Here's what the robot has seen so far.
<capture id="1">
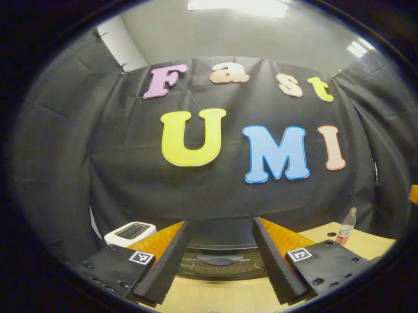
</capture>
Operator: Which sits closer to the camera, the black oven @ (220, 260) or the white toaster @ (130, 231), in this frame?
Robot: black oven
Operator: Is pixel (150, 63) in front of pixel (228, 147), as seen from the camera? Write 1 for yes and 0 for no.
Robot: 0
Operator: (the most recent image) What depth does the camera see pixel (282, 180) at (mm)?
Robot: 609
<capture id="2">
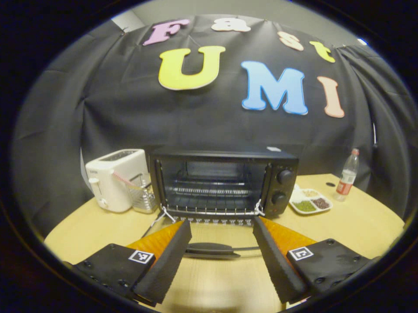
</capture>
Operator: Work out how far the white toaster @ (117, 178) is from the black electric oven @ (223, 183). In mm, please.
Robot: 365
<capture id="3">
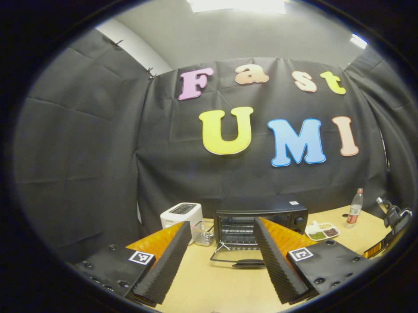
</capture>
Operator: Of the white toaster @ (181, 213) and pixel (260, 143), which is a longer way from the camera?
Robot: pixel (260, 143)
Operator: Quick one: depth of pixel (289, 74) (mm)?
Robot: 787
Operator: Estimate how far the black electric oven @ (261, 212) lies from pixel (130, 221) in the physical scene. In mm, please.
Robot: 828
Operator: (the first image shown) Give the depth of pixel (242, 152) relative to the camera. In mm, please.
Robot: 653
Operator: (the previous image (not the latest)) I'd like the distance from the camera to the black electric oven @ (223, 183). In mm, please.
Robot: 507
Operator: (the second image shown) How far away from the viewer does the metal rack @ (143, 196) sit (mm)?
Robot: 359
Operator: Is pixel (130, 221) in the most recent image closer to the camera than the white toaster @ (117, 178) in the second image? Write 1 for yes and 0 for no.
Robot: 0
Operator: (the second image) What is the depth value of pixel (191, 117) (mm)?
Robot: 602
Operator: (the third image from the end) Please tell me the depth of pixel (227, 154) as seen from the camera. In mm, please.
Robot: 656
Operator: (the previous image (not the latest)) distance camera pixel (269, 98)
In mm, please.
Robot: 568
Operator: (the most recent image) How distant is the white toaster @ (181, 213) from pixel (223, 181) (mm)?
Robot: 356
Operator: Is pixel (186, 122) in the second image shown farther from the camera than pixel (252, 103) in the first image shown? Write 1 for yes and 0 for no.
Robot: 0
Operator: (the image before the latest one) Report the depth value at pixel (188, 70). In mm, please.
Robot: 554
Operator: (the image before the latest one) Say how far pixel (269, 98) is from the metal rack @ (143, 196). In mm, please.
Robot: 683
